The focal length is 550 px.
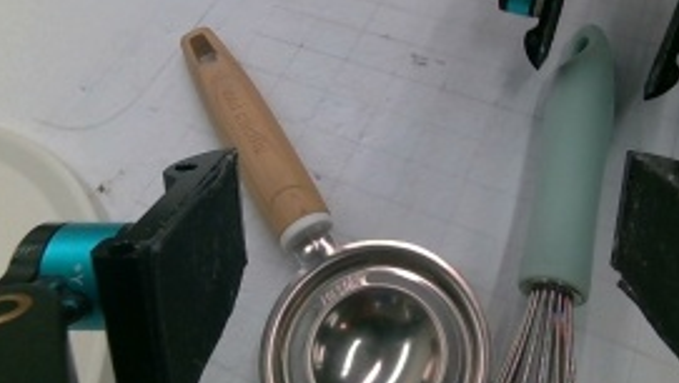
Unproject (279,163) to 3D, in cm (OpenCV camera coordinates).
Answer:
(-2.2, -1.0, 20.4)

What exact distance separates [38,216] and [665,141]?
0.815 ft

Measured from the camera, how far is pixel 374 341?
18.1 cm

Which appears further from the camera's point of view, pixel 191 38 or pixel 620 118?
pixel 191 38

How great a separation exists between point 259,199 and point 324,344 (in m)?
0.057

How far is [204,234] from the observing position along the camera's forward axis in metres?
0.087

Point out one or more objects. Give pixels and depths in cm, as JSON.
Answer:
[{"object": "measuring spoon", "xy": [377, 349], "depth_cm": 18.0}, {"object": "whisk", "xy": [570, 168], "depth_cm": 18.6}]

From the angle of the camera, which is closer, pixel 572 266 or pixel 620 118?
pixel 572 266

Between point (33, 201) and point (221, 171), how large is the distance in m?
0.159

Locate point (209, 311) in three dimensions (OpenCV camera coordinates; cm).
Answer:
(-2.0, 1.9, 8.8)

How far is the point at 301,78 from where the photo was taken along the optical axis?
24.6cm

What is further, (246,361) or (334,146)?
(334,146)

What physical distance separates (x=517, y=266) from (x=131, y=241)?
0.154m

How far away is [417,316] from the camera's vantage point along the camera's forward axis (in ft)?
0.596

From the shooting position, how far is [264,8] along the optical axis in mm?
271

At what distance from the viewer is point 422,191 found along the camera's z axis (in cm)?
21.3

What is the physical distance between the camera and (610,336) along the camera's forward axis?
0.589 feet

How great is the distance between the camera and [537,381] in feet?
0.537
